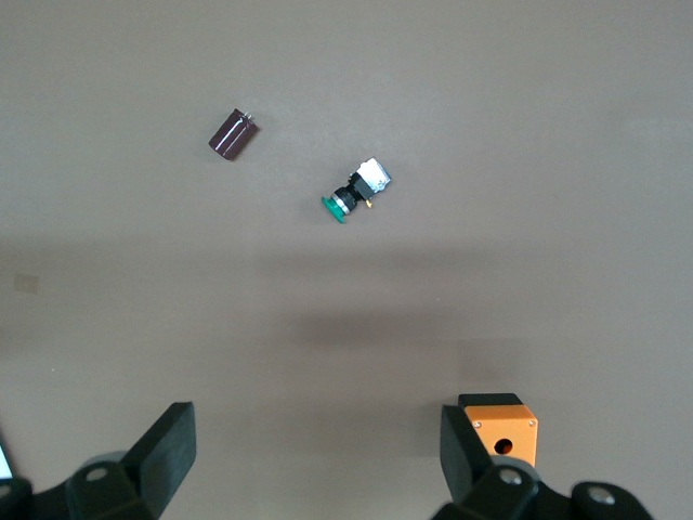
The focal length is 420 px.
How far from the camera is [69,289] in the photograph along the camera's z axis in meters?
0.517

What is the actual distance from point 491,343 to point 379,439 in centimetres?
19.5

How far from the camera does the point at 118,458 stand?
0.377ft

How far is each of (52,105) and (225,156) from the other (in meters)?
0.212

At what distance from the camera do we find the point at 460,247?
0.511 m

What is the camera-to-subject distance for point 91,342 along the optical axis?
1.739 feet

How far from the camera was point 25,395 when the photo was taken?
21.34 inches

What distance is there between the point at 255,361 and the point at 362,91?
0.354 m

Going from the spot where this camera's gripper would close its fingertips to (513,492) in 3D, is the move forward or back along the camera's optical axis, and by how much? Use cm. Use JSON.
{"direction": "back", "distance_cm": 6.5}

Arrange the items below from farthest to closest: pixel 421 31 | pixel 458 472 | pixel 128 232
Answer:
pixel 128 232 → pixel 421 31 → pixel 458 472

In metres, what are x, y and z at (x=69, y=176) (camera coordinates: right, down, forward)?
(-0.331, -0.102, 0.492)

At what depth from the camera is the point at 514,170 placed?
49.5 cm

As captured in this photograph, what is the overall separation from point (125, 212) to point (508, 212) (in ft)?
1.513

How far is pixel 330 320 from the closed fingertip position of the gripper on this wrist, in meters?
0.364

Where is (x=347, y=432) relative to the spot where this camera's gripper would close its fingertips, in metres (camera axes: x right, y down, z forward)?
(0.008, 0.168, 0.392)

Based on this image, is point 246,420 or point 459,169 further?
point 246,420

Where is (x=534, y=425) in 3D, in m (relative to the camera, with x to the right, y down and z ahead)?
(0.217, 0.192, 0.487)

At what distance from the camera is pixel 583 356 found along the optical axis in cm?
53.9

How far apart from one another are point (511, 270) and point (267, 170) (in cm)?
32.0

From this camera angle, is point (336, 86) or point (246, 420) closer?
point (336, 86)

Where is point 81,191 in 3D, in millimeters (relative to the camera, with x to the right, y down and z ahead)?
(-319, -84, 495)

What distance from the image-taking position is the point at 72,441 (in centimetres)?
55.5

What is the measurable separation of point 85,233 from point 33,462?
326 millimetres

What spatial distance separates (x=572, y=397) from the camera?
549 millimetres

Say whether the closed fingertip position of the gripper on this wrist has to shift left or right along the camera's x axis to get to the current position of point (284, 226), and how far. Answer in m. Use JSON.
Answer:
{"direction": "left", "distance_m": 0.067}

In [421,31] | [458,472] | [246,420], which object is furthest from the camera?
[246,420]

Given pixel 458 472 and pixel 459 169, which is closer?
pixel 458 472
